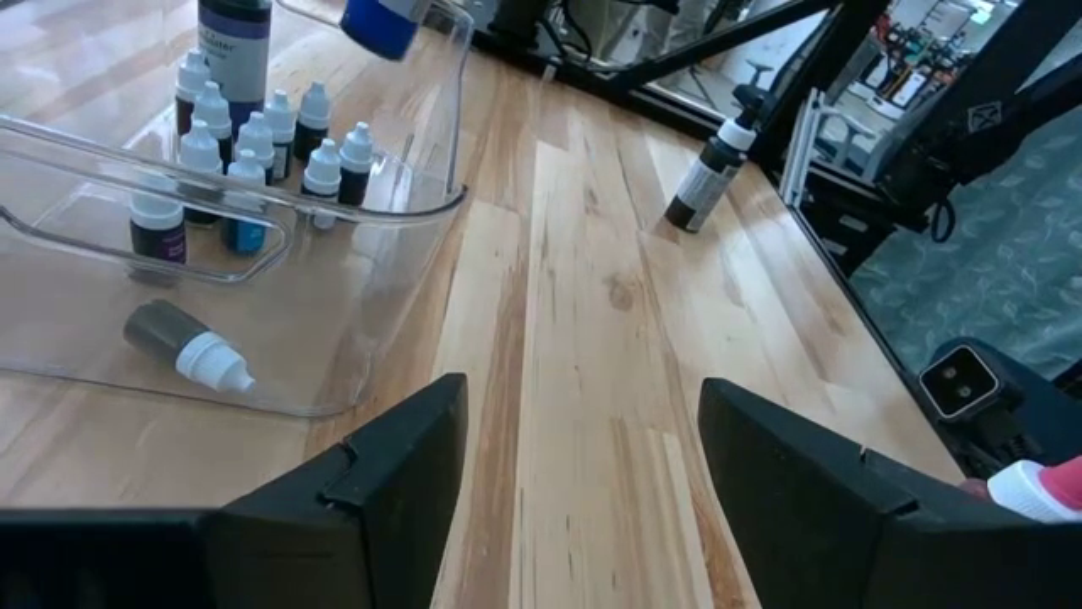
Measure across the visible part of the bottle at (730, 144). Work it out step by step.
Actual size: about 12.1 cm
Edges: (677, 225), (760, 101)
Size in the image = sqrt((760 - 677)^2 + (225 - 101)^2) = 149 px
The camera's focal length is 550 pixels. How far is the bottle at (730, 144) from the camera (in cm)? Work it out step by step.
Depth = focal length * actual size / size in the image = 550 * 12.1 / 149 = 44.7 cm
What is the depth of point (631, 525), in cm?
23.5
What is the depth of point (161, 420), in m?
0.19
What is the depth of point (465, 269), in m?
0.32
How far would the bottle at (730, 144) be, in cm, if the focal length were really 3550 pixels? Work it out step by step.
Depth = focal length * actual size / size in the image = 3550 * 12.1 / 149 = 288.3 cm
